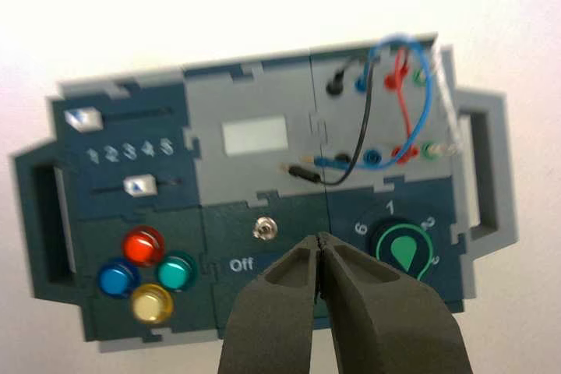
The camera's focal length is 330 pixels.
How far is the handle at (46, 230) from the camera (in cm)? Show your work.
True size ≈ 12.2 cm
Edges: (36, 149), (56, 300)
Size in pixels = √((56 - 36)² + (300 - 149)²) = 152 px
Distance from the camera = focal length · true size / size in pixels = 330 · 12.2 / 152 = 26.5 cm
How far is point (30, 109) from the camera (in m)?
0.341
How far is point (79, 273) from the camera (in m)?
0.262
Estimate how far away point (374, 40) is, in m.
0.332
